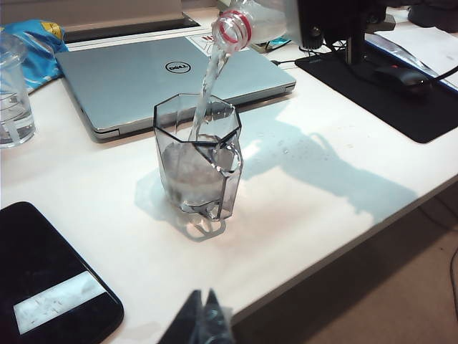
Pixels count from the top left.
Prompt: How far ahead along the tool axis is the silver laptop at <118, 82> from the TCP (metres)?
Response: 0.409 metres.

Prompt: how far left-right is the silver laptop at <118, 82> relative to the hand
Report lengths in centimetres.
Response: Left 16.3 centimetres.

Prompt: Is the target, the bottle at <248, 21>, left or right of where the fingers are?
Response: Right.

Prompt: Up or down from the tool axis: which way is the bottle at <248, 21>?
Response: Up.

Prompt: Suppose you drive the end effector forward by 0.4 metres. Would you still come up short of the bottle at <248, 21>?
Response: No.

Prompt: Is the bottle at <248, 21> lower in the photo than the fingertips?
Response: No.

